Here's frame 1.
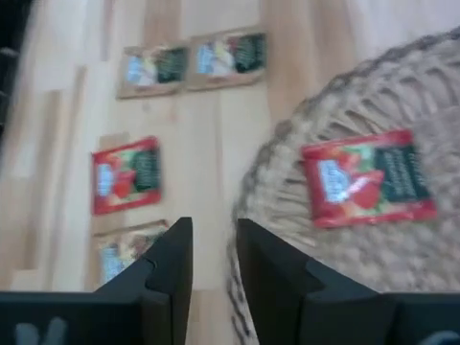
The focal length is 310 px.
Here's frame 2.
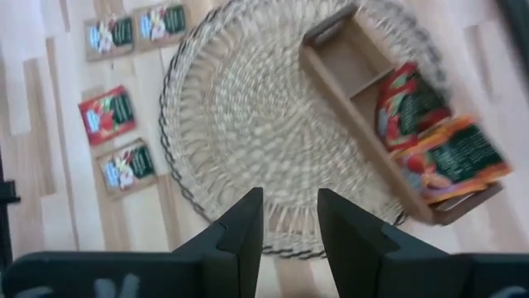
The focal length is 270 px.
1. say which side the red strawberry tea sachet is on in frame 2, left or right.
left
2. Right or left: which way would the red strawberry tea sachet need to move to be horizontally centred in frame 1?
left
